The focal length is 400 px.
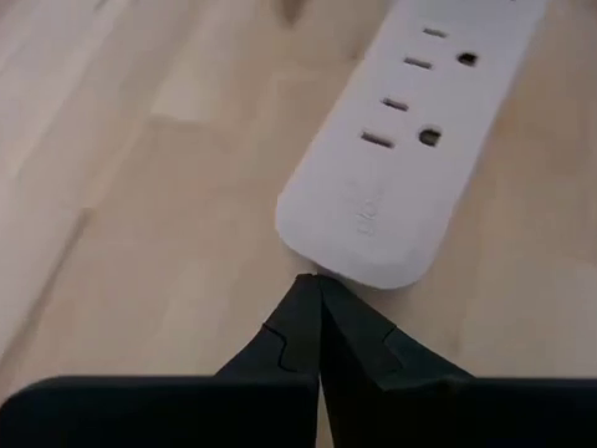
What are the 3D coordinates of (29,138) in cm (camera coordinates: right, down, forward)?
(-10.7, -3.4, 15.5)

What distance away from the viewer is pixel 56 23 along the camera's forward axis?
18.4 cm

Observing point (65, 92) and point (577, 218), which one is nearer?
point (577, 218)

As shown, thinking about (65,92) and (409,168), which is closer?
(409,168)

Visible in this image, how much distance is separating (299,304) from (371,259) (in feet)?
0.101

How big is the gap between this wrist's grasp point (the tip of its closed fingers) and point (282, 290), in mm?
15

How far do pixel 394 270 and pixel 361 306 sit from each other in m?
0.026

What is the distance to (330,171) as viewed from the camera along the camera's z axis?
0.120 meters

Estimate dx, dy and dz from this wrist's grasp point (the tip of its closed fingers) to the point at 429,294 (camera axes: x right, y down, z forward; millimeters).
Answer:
(33, 0, 9)

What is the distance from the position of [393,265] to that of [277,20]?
0.390 ft

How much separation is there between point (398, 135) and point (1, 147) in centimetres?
15.2

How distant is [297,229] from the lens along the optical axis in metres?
0.112

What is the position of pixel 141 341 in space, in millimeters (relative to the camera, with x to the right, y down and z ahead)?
(-47, 35, 117)

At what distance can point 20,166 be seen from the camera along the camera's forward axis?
0.491 feet

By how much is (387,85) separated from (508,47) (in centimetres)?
4.2

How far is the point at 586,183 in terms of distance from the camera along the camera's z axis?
127mm

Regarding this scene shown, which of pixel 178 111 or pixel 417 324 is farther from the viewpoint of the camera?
pixel 178 111

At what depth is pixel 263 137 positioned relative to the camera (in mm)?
145

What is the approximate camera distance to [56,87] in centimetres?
16.6

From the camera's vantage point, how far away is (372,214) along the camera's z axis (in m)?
0.114

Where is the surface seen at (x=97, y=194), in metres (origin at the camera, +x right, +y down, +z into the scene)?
(-0.072, -0.010, 0.141)

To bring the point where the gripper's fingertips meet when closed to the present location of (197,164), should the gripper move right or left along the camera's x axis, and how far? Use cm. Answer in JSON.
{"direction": "left", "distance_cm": 4.1}

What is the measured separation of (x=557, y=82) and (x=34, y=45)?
0.218m

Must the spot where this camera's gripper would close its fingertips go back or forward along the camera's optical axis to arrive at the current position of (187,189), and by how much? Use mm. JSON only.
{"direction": "forward", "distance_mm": 28}

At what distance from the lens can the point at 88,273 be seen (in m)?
0.128
